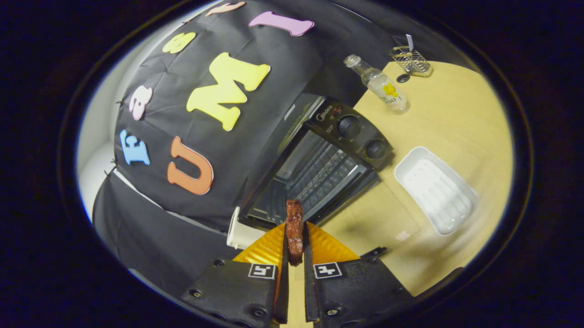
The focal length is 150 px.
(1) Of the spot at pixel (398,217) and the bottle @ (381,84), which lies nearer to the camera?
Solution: the spot at pixel (398,217)
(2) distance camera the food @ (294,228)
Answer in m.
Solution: about 0.109 m
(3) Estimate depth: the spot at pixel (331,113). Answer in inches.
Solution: about 7.8 in
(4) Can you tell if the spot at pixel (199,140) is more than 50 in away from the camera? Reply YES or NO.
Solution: NO
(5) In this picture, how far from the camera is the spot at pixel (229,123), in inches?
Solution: about 22.5 in
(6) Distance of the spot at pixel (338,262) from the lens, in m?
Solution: about 0.064 m
